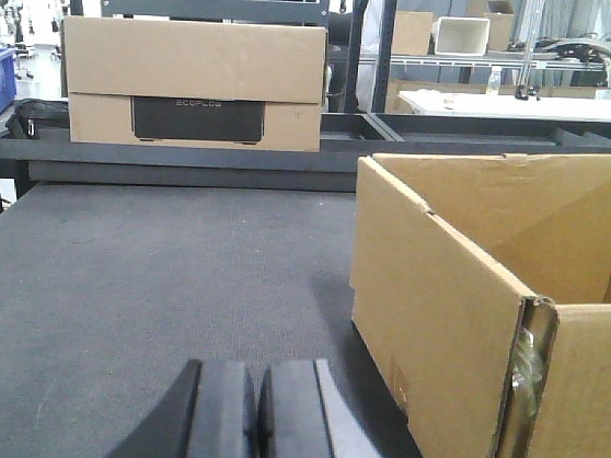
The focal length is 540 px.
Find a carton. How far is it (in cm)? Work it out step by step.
Pixel: (166, 82)
Endpoints: (67, 78), (322, 89)
Apparent size = √((322 - 67)² + (89 - 78)²) = 255 px
Physical size ≈ 44.8 cm
Depth = focal length · physical size / apparent size = 540 · 44.8 / 255 = 94.9 cm
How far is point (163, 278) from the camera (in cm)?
68.9
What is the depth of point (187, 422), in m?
0.08
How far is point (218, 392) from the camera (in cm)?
8.7
